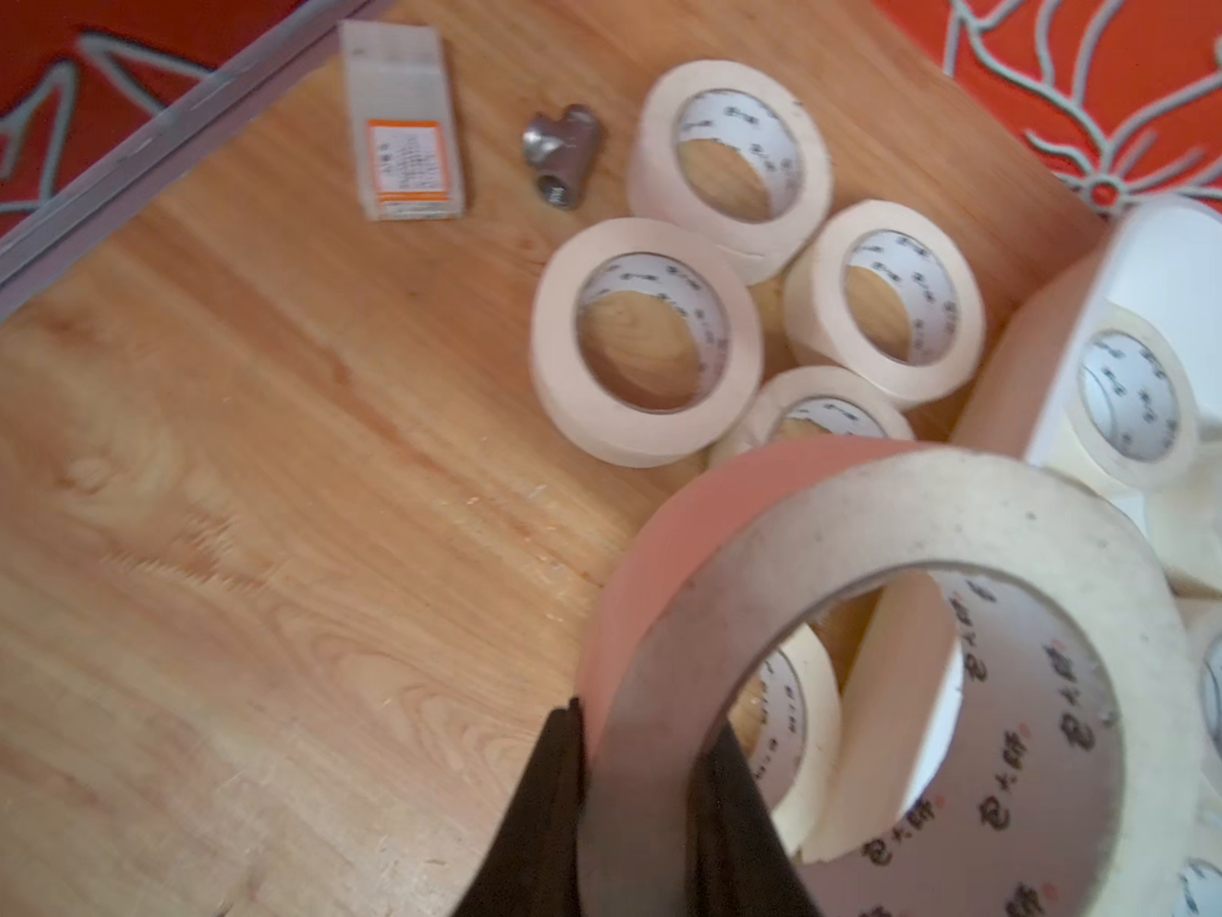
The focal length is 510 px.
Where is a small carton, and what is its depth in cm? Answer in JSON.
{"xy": [407, 120], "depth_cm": 26.1}
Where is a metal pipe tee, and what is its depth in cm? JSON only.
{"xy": [561, 150], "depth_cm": 27.7}
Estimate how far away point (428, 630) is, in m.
0.233
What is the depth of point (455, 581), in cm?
24.0
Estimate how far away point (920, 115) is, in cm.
38.6
